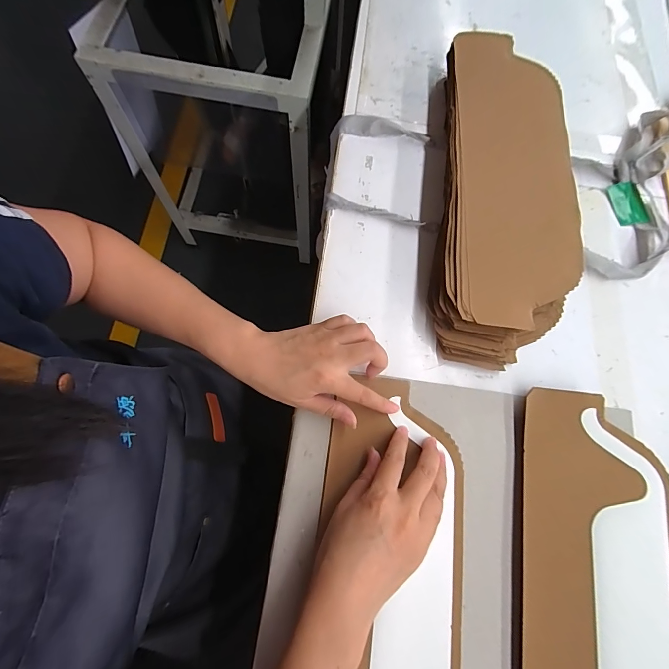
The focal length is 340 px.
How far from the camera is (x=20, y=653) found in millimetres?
190

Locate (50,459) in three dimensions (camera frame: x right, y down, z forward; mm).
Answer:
(-160, 70, 194)

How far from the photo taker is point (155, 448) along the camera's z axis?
0.29 metres

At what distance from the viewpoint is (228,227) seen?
3.493ft

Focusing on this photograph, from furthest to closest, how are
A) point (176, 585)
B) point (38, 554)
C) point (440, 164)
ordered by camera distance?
point (440, 164) > point (176, 585) > point (38, 554)

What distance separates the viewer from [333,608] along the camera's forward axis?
0.828ft

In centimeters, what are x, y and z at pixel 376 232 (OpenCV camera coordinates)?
(5.2, -12.6, 42.2)

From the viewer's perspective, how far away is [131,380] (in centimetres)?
27.5

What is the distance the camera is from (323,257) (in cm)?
40.5

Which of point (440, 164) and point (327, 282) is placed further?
point (440, 164)

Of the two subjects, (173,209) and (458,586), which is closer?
(458,586)

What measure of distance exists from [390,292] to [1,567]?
37.1 cm

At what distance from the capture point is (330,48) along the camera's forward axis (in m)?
0.79

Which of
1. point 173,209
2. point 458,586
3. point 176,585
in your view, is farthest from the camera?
point 173,209

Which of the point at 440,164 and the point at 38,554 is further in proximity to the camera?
the point at 440,164

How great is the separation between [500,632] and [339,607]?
0.552 feet

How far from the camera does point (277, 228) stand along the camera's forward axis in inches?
41.97

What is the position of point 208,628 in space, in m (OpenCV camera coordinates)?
(-0.145, 0.338, 0.396)

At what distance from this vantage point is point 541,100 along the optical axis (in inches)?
17.56

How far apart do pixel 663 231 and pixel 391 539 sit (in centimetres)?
50.2

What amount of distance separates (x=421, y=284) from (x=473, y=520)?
9.98 inches

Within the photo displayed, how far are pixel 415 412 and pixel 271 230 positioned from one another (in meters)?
0.86

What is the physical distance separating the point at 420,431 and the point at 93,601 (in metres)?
0.29
